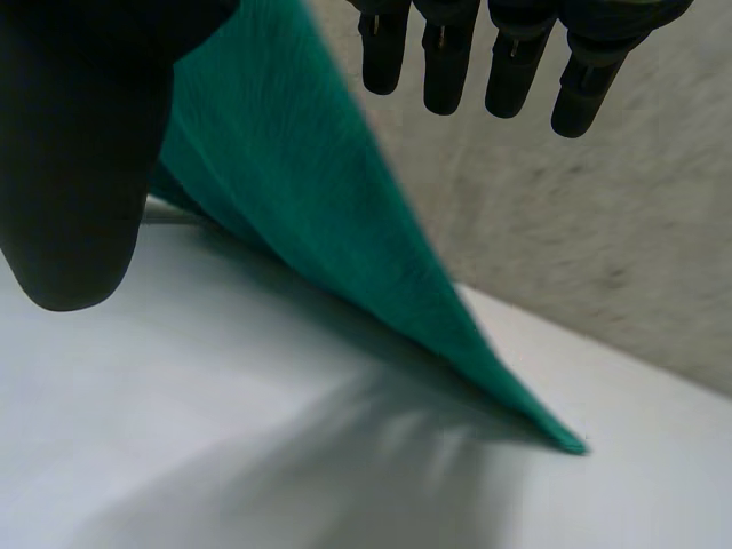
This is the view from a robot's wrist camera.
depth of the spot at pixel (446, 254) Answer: 59.0 cm
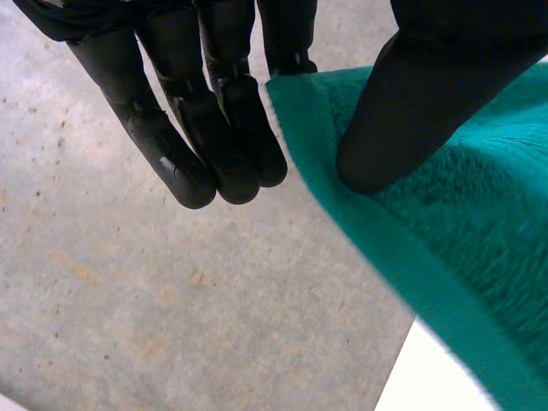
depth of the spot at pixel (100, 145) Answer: 64.3 cm
